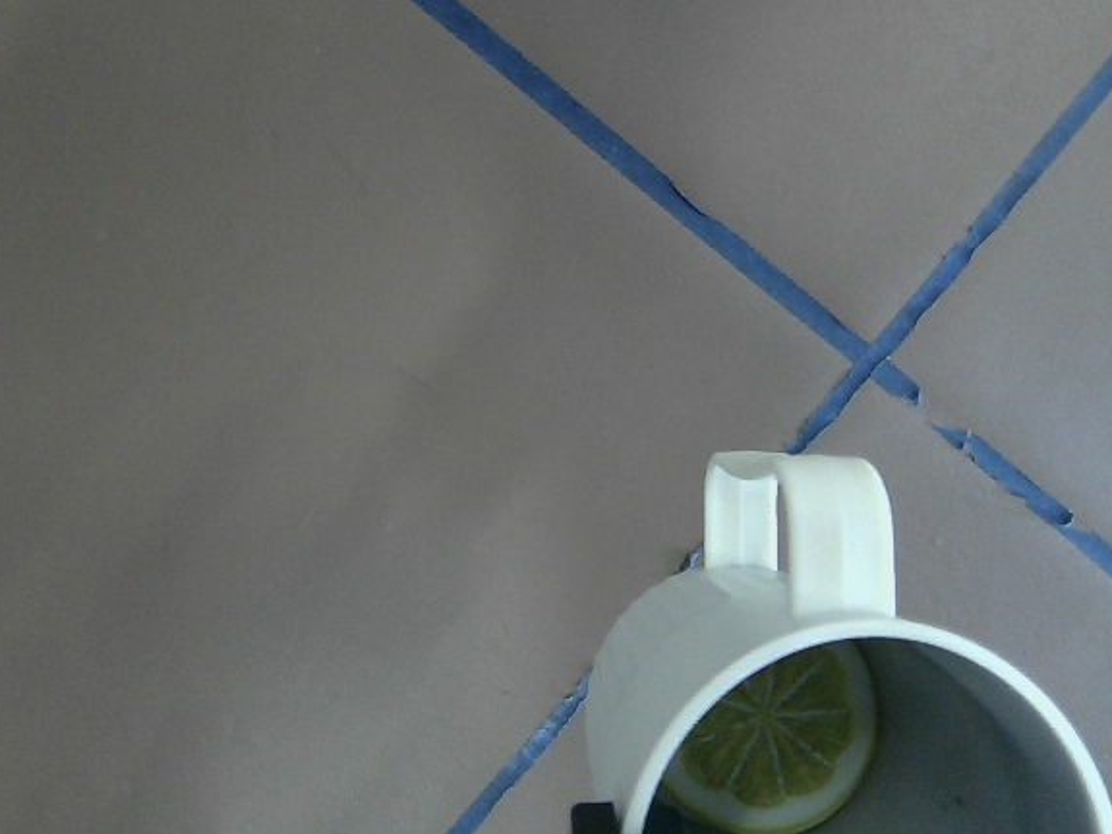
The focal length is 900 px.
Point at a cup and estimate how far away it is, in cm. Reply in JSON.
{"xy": [979, 753], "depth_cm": 17.7}
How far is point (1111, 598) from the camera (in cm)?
40.7
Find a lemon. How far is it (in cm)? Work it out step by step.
Position in the image: (774, 759)
Opposite edges: (676, 803), (873, 705)
Size in pixels = √((873 − 676)² + (803 − 705)²) = 220 px
Real size ≈ 5.1 cm
Depth = focal length × real size / size in pixels = 900 × 5.1 / 220 = 20.9 cm
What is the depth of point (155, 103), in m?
0.309
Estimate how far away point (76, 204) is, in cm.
31.4
